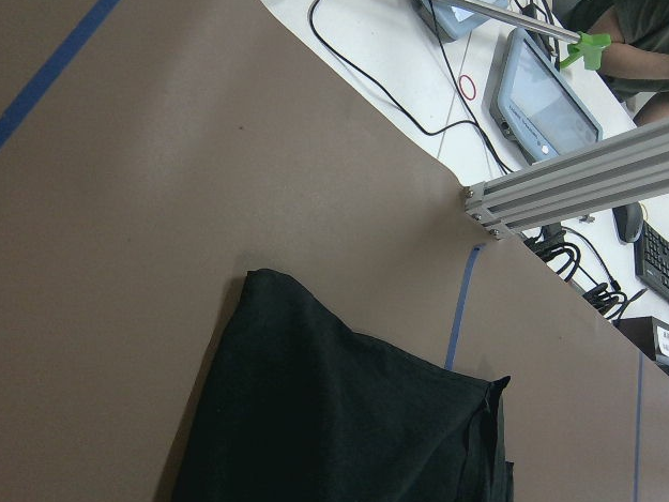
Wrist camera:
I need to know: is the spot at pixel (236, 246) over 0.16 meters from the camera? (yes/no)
yes

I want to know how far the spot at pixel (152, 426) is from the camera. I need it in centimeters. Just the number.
30.4

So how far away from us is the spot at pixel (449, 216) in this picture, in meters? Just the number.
0.521

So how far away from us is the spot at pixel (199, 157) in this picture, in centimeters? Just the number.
35.8

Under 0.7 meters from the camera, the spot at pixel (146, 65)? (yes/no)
yes

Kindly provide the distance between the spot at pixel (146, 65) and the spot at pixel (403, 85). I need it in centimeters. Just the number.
42.3

